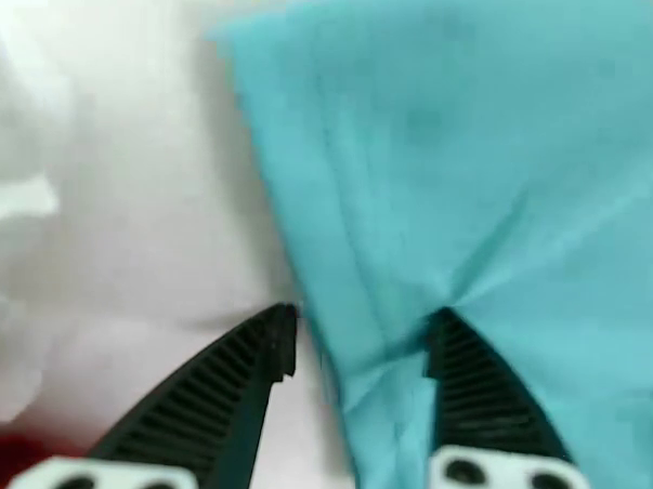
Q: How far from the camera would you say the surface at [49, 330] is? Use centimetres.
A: approx. 12.7 centimetres
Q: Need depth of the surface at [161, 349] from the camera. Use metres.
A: approx. 0.134 metres
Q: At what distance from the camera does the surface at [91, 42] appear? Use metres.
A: approx. 0.097 metres
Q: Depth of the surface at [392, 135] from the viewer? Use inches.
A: approx. 4.4 inches
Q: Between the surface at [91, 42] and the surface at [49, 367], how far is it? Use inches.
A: approx. 3.4 inches
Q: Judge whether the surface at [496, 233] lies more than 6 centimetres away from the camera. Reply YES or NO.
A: YES
